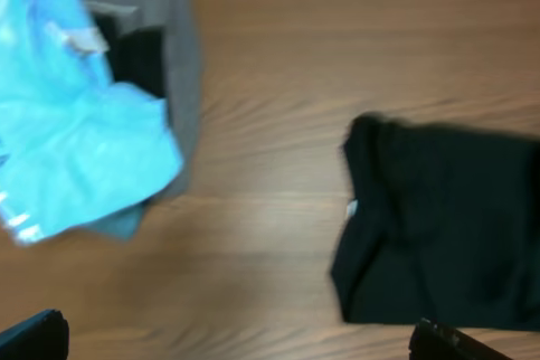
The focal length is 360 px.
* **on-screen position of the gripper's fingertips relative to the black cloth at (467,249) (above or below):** below
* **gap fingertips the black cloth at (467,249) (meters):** 0.44
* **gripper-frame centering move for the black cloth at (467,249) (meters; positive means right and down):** 0.27, 0.17
